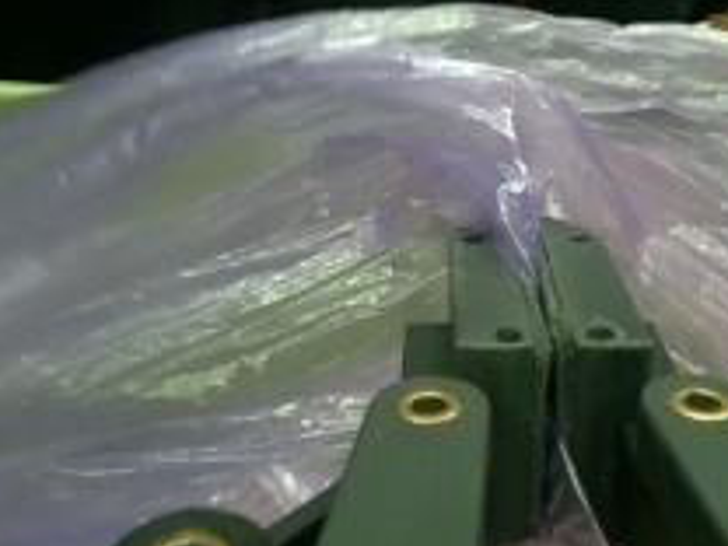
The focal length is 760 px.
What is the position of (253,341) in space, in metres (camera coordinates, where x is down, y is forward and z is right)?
(0.014, 0.169, -0.023)

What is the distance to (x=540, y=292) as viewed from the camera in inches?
3.64

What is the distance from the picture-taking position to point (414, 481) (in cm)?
6.3

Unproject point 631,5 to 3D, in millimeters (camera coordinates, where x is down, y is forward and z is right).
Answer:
(-615, 1654, 614)

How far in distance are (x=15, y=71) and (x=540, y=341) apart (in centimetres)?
157.8

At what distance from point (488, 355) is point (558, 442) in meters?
0.013

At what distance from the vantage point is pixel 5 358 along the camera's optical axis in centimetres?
18.0

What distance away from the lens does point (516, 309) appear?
0.088 metres

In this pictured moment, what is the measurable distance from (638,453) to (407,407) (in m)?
0.023

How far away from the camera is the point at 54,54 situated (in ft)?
4.920

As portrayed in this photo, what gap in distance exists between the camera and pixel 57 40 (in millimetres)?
1487

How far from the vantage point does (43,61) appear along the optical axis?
1.492m

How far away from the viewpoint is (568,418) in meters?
0.082

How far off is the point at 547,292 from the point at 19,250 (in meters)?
0.144

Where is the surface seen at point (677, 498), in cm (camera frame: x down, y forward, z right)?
(1.9, 6.3, 2.6)

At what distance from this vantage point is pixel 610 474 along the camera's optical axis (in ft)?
0.268
